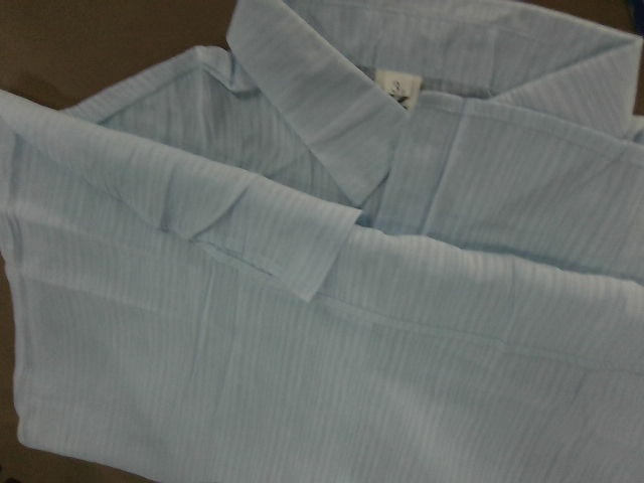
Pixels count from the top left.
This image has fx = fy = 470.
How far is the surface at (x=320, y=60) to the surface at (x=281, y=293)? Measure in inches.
roughly 5.9 inches

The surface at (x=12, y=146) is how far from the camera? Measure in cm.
31.1 centimetres, roughly.

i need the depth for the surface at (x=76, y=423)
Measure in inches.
The depth is 15.2 inches.

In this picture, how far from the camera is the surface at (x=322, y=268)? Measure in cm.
Somewhere near 30.2 centimetres.

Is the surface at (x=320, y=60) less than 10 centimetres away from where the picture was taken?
No

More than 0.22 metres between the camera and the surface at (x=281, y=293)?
Yes

